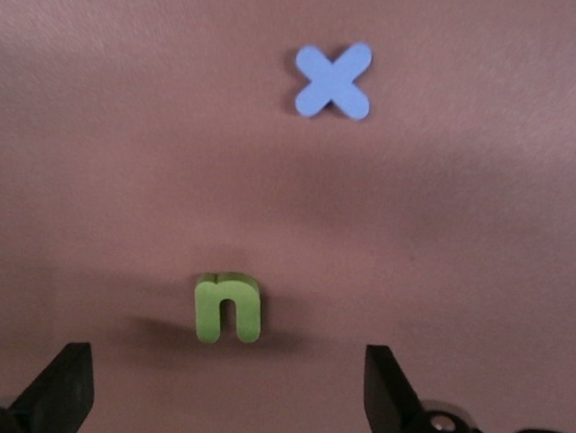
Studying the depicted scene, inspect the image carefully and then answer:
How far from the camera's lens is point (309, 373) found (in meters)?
0.183

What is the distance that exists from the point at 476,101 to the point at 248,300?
0.105m

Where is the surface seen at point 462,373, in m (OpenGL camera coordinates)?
(0.068, -0.061, -0.188)

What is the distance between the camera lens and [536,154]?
16.9cm

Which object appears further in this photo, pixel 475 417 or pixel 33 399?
pixel 475 417

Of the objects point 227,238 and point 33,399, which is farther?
point 227,238

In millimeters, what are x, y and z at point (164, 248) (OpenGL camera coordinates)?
(-45, -11, -166)

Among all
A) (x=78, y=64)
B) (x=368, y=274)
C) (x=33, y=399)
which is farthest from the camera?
(x=368, y=274)

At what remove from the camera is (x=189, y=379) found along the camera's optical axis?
180mm

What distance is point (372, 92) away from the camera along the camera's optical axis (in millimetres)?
159

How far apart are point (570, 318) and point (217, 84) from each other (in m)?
0.159

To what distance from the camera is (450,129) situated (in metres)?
0.164

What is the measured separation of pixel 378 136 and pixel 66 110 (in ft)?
0.351

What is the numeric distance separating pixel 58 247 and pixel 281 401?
0.338ft

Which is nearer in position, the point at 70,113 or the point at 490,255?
the point at 70,113

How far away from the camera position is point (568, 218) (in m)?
0.176

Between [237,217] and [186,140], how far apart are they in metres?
0.032

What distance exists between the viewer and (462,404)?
0.629ft

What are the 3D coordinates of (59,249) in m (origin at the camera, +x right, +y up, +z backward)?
(-0.082, -0.012, -0.163)

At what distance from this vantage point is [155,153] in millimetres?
158

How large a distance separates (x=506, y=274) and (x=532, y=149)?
0.047 meters

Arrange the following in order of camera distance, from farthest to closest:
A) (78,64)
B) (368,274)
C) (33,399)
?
1. (368,274)
2. (78,64)
3. (33,399)

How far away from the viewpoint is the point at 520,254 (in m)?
0.178
